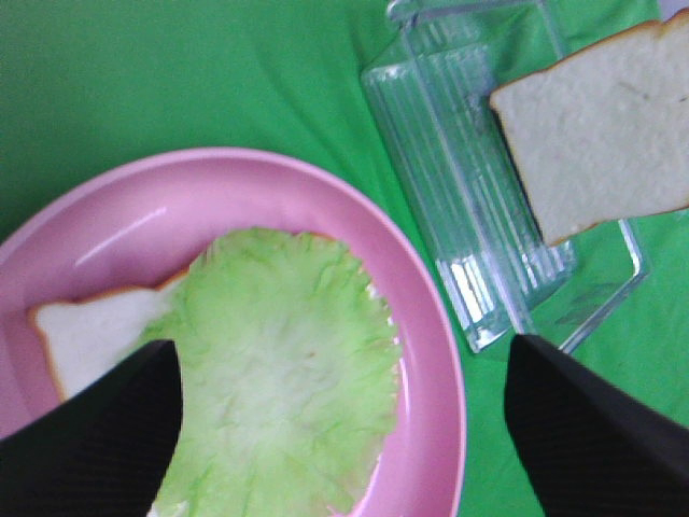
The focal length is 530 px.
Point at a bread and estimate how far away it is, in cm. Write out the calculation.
Location: (596, 123)
Edge pixels: (586, 48), (642, 215)
Size in pixels = √((642 − 586)² + (215 − 48)²) = 176 px
Real size ≈ 10.2 cm
Distance = focal length × real size / size in pixels = 530 × 10.2 / 176 = 30.7 cm
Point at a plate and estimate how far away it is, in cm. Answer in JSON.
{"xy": [130, 226], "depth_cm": 19.5}
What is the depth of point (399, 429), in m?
0.254
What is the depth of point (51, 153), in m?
0.196
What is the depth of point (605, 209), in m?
0.324
